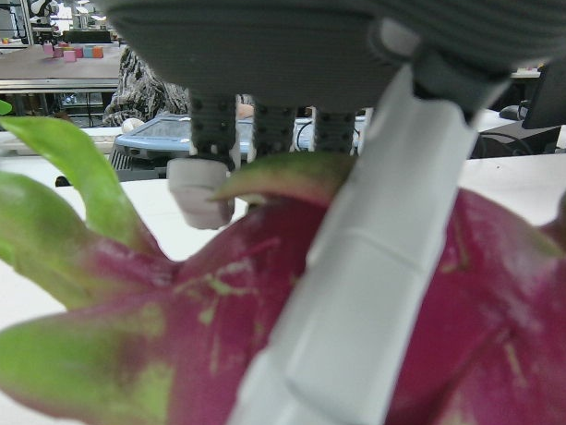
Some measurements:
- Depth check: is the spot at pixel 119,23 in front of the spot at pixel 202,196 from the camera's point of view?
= Yes
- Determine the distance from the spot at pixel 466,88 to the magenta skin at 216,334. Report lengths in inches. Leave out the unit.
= 2.6
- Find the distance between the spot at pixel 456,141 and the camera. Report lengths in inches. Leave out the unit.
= 2.8
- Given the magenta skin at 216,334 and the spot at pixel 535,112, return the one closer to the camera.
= magenta skin at 216,334
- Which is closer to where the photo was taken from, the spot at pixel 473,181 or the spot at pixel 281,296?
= spot at pixel 281,296
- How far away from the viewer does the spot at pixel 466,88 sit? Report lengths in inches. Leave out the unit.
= 2.7
